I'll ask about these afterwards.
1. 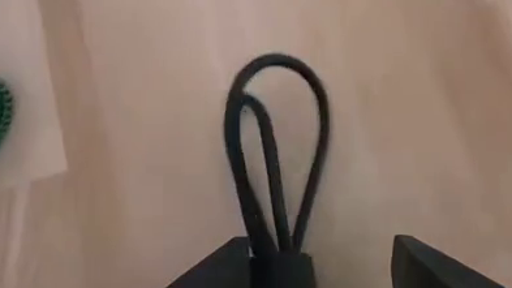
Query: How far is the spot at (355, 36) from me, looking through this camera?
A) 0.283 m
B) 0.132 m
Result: B) 0.132 m
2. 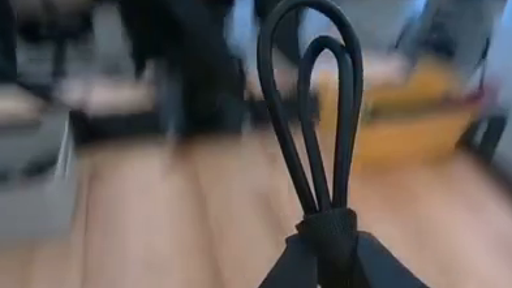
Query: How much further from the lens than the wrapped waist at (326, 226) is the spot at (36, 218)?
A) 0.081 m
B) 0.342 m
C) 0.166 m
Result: B) 0.342 m
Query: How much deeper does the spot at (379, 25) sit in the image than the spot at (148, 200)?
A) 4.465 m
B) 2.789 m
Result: B) 2.789 m
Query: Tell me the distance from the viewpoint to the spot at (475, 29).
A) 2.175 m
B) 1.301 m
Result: A) 2.175 m
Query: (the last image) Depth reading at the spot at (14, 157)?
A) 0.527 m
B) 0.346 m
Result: A) 0.527 m
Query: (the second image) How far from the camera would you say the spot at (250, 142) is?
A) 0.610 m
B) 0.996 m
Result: A) 0.610 m
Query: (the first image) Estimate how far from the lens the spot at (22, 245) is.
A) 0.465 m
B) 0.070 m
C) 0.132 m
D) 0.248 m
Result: C) 0.132 m
